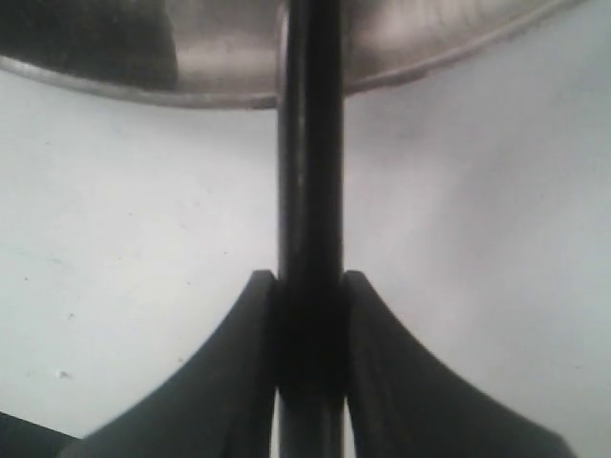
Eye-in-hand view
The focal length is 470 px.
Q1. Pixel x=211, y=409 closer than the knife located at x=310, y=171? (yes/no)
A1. Yes

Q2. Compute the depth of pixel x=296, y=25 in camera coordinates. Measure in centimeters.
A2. About 10.7 cm

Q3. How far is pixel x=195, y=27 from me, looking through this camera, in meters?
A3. About 0.108 m

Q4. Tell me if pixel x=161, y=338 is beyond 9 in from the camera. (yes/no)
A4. No

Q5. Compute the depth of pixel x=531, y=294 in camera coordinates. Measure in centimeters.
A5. About 16.3 cm

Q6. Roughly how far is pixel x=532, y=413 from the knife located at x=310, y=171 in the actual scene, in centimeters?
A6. About 15.6 cm

